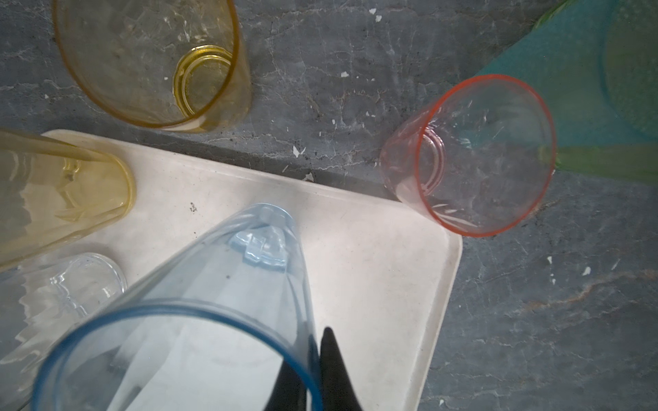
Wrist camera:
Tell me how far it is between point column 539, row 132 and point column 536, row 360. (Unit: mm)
Roughly 268 millimetres.
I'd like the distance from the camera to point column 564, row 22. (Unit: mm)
The camera is 122 millimetres from point column 564, row 22.
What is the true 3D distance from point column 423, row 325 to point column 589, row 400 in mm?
~236 millimetres
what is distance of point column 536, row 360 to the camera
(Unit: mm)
Looks like 260 millimetres.
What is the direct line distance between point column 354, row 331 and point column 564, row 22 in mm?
Close to 256 millimetres.
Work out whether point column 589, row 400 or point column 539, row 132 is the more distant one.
Farther: point column 589, row 400
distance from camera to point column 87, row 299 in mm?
Approximately 212 millimetres.
